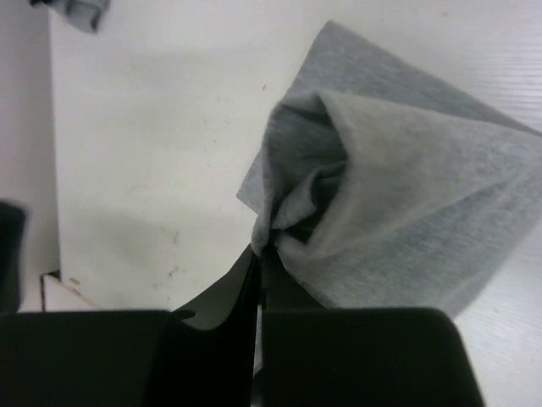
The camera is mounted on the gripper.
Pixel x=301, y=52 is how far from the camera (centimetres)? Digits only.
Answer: 27.5
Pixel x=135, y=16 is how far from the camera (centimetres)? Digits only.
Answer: 37.6
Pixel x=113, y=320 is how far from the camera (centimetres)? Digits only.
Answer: 3.3
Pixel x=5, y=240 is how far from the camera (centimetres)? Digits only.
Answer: 14.3
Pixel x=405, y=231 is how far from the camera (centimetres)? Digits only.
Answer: 22.6
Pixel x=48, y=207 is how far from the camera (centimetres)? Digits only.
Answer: 58.6
